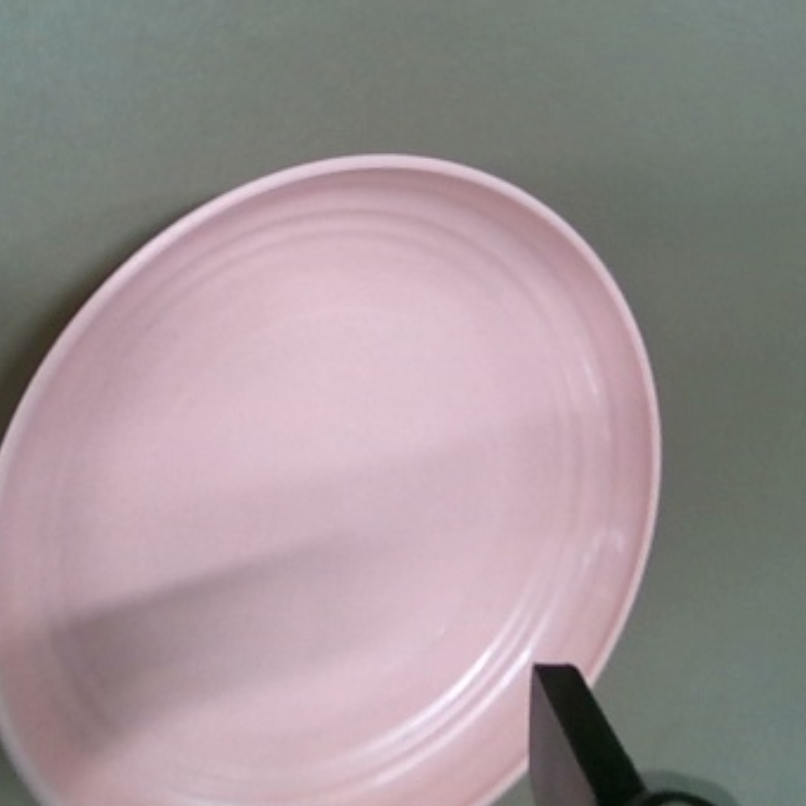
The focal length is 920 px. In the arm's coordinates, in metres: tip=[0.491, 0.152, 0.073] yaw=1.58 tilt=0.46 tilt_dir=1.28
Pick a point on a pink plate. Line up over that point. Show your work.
Pink plate: at (325, 476)
Going straight down, the gripper lands at: (149, 527)
Gap right in the image ≈ 0.051 m
Gap up in the image ≈ 0.005 m
Image right, in the arm's axes = (cos(yaw), sin(yaw)) = (cos(1.58), sin(1.58)) = (-0.009, 1.000)
Image up, in the arm's axes = (-sin(yaw), cos(yaw)) = (-1.000, -0.009)
Move = gap right * image right + gap up * image up = 0.051 * (-0.009, 1.000) + 0.005 * (-1.000, -0.009) = (-0.005, 0.051) m
Goal = tip + move = (0.491, 0.152) + (-0.005, 0.051) = (0.486, 0.203) m
Distance to move = sqrt((-0.005)^2 + 0.051^2) = 0.051 m
Lined up to begin with (within 0.02 m)? 0.051 >= 0.02, so no
